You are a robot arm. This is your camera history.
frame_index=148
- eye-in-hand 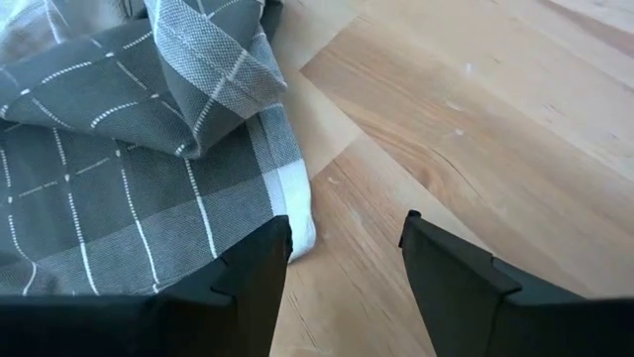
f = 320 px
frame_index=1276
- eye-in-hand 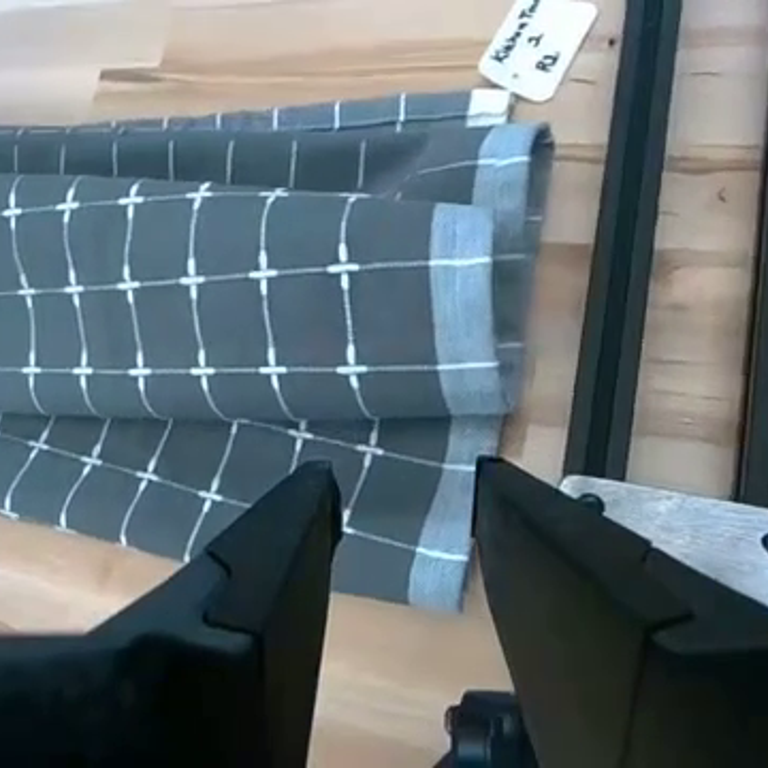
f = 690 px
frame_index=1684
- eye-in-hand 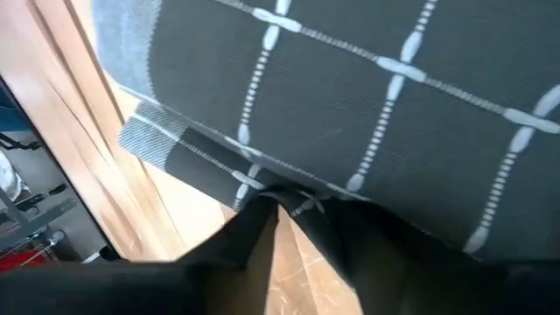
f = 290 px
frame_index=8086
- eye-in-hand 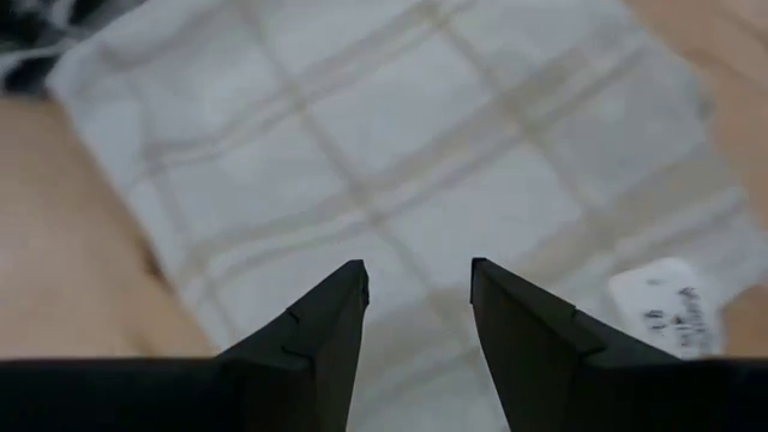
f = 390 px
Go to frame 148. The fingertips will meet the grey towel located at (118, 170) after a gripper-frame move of ten centimetres to the left, one centimetre up and four centimetres forward.
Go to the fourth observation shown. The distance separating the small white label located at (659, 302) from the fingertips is thirteen centimetres.
